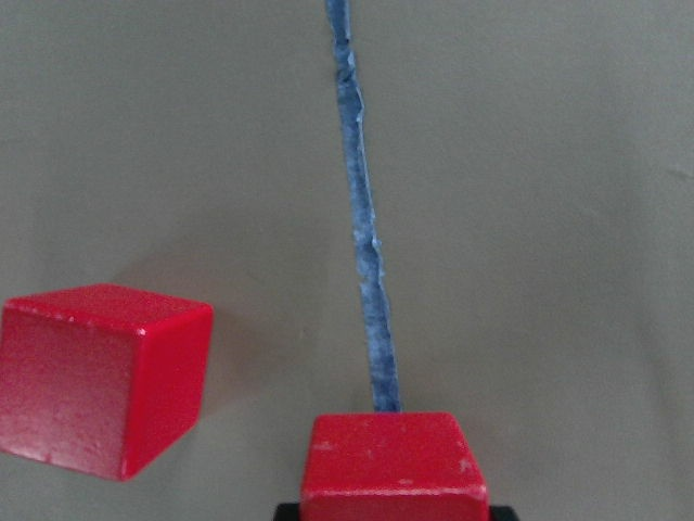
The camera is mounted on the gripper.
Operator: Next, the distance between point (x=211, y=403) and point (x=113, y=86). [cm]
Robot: Approximately 13.1 cm.
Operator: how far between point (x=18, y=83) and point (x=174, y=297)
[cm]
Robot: About 11.1 cm apart.
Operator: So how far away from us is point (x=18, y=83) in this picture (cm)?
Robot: Depth: 20.5 cm.
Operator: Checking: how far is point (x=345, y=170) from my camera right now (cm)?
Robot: 18.5 cm, roughly.
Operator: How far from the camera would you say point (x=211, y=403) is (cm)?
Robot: It's about 19.9 cm away.
